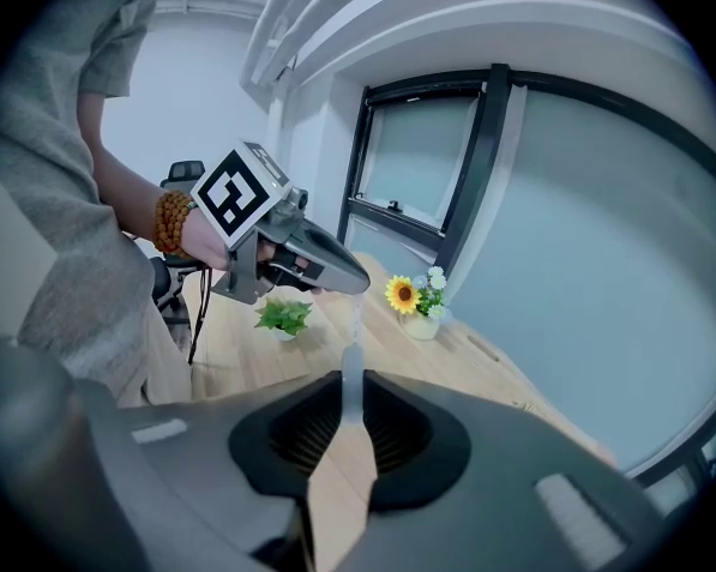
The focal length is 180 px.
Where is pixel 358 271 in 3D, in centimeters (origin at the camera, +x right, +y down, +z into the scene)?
(0.0, -1.6, 19.7)

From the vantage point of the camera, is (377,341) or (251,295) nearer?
(251,295)

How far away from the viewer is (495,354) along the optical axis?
470 millimetres

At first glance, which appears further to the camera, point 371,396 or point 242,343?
point 242,343

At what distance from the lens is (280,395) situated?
0.07m

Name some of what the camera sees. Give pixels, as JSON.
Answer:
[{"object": "strip", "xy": [354, 333]}]

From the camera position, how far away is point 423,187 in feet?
3.03

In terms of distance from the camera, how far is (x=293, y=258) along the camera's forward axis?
6.47 inches

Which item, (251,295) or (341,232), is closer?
(251,295)

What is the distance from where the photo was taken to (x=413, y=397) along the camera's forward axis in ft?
0.24

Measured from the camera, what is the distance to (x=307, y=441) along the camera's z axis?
0.07 metres

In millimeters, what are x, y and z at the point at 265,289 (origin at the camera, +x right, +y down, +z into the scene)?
(-103, 4, 189)

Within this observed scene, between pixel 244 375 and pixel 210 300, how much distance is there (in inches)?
10.55

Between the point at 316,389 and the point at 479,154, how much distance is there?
931 mm

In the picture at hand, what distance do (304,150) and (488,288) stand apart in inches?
61.25

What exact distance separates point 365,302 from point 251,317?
33.0 centimetres

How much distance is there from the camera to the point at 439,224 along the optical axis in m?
0.89

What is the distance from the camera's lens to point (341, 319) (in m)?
0.48
